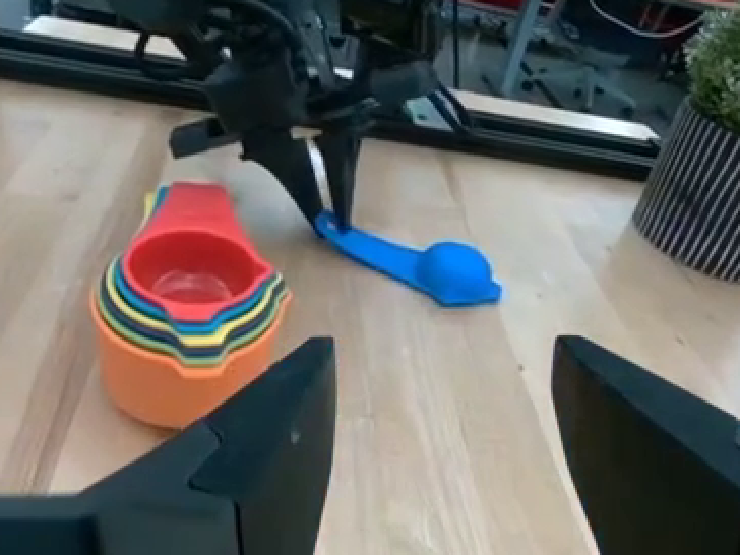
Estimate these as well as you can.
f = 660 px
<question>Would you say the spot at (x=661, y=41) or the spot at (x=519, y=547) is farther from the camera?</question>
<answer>That's the spot at (x=661, y=41).</answer>
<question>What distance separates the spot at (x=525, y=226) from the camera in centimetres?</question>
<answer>54cm from the camera.</answer>
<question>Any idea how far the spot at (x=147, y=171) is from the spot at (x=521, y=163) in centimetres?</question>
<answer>Looks like 35cm.</answer>
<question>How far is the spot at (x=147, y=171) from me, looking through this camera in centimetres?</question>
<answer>48cm, roughly.</answer>
